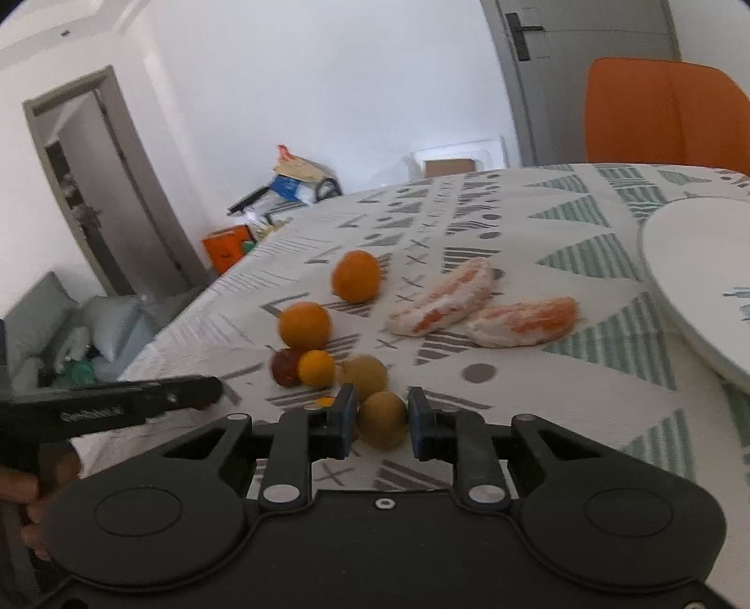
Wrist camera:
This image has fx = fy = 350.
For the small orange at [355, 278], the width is 4 cm.
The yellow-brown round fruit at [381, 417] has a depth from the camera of 12 cm.
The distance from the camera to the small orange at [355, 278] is 26 cm.
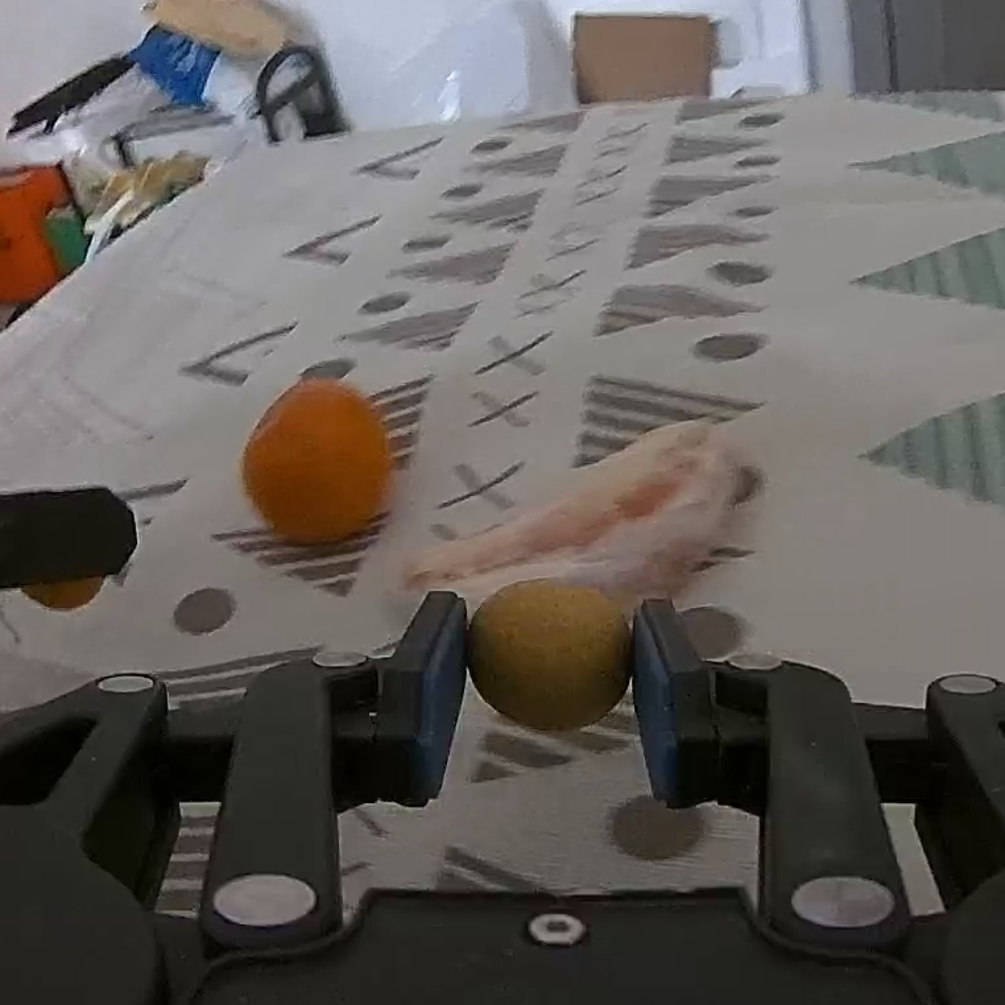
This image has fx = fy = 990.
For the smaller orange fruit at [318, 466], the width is 4 cm.
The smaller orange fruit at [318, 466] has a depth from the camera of 24 cm.
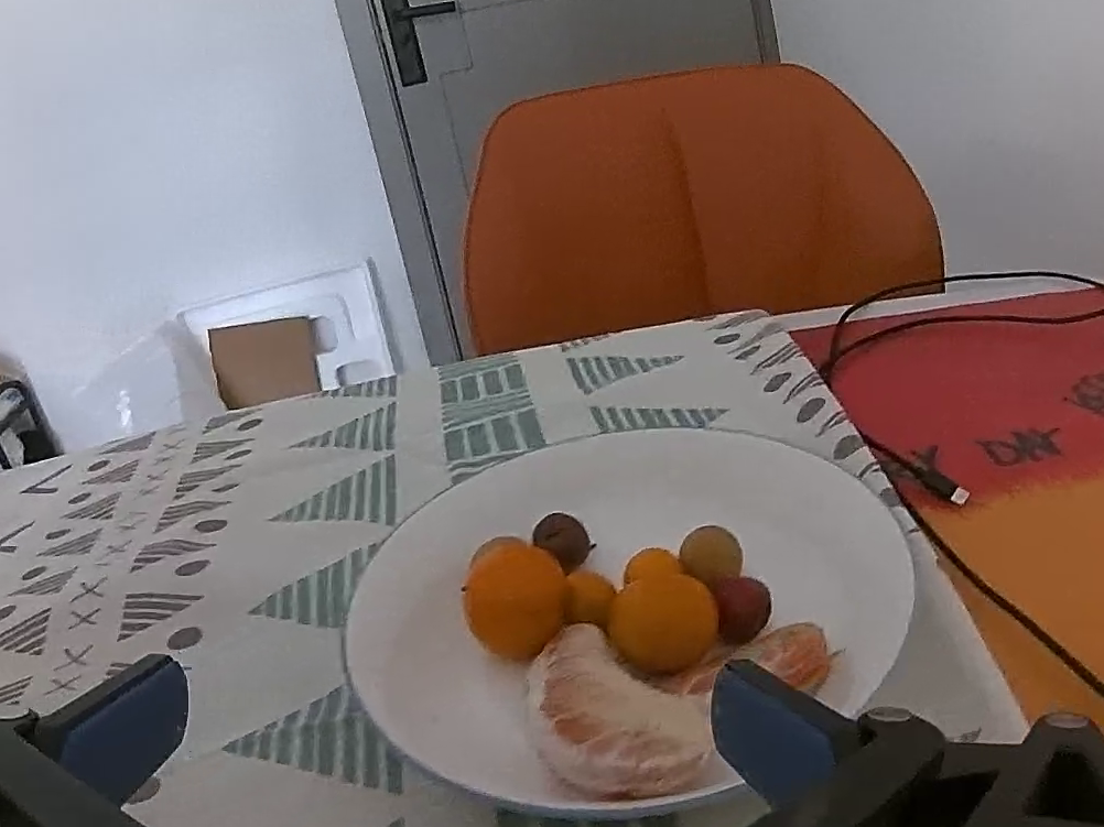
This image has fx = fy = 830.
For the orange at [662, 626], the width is 4 cm.
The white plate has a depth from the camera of 28 cm.
